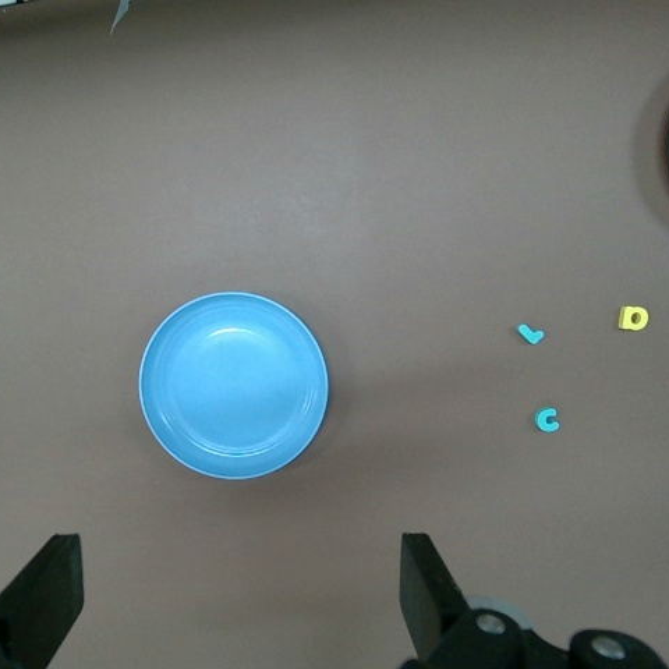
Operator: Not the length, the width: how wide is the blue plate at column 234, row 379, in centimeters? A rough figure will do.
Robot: 20 centimeters
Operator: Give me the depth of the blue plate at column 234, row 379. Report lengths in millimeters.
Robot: 579 millimeters
